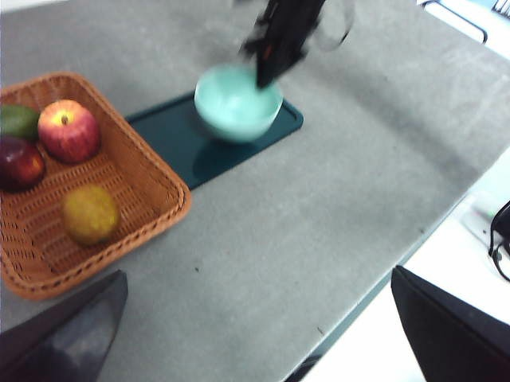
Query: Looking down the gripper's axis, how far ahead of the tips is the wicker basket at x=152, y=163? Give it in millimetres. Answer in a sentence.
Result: Along the tool axis, the wicker basket at x=152, y=163 sits beyond the tool tip by 312 millimetres.
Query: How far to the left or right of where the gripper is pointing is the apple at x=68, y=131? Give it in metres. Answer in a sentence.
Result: The horizontal offset in the image from the tool tip to the apple at x=68, y=131 is 0.228 metres to the left.
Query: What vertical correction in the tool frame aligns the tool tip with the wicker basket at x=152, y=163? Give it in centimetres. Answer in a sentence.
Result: The up/down offset of the wicker basket at x=152, y=163 from the tool axis, in the gripper's own frame, is 4.9 centimetres down.
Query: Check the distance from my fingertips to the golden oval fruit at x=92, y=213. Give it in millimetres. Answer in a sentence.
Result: Measured at the fingertips, my distance to the golden oval fruit at x=92, y=213 is 324 millimetres.
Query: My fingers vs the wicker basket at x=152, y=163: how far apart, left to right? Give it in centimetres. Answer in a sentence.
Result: Measured left/right from the fingertips, the wicker basket at x=152, y=163 sits 13.1 centimetres to the left.
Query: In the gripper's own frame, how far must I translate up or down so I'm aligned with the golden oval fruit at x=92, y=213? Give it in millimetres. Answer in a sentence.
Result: The up/down offset of the golden oval fruit at x=92, y=213 from the tool axis, in the gripper's own frame, is 88 millimetres down.
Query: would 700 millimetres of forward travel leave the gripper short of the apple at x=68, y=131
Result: no
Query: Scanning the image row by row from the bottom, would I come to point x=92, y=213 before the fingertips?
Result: No.
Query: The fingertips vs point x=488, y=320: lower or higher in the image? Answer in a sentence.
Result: The fingertips are higher in the image.
